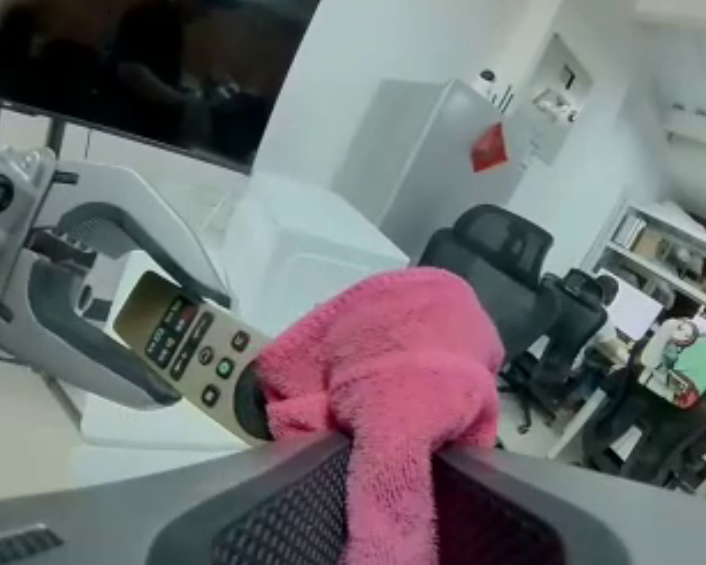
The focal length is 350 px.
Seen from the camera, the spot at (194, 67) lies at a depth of 679 millimetres.
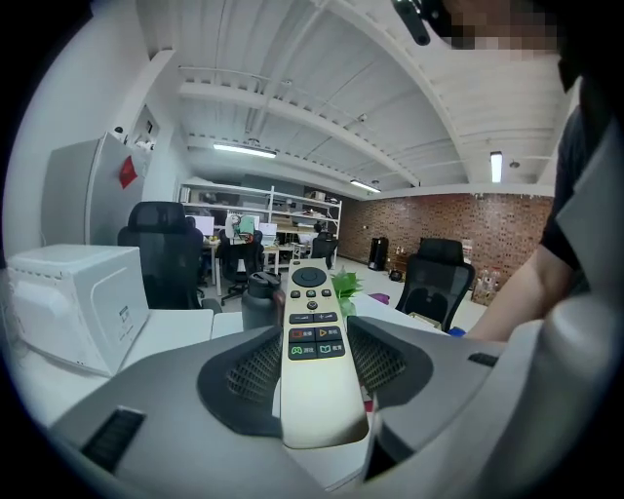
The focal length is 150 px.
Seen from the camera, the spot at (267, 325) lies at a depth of 361 millimetres.
